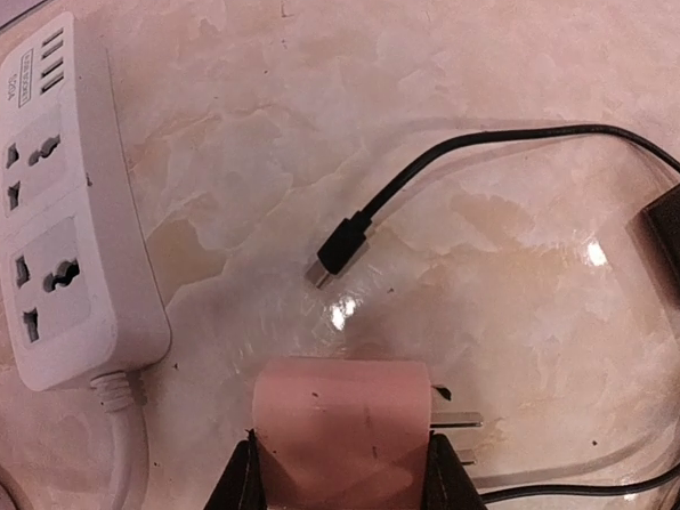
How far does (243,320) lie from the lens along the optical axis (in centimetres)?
12.8

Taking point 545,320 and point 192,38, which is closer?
point 545,320

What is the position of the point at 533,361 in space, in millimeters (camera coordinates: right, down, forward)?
(62, 34, 117)

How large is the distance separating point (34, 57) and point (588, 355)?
24.9 centimetres

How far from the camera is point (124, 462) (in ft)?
0.35

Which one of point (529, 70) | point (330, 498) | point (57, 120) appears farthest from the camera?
point (529, 70)

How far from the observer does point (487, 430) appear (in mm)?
114

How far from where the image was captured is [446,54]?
0.462 feet

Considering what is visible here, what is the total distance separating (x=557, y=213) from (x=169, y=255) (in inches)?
5.37

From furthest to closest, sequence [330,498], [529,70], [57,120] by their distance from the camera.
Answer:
1. [529,70]
2. [57,120]
3. [330,498]

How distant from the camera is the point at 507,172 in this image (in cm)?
13.0

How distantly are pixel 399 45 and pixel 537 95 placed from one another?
57 mm

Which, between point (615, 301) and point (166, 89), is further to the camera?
point (166, 89)

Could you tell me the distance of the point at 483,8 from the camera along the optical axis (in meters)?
0.14

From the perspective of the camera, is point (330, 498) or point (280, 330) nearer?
point (330, 498)

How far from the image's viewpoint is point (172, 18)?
158mm

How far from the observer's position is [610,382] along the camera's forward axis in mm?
112

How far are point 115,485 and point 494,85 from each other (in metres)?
0.20

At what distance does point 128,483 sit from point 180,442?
25 mm

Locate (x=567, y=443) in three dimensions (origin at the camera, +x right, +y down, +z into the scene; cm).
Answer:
(7.6, 6.3, 11.0)

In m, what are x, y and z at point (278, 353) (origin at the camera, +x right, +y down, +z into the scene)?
(-0.019, 0.031, 0.125)

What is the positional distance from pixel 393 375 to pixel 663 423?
113mm

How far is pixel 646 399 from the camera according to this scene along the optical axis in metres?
0.11
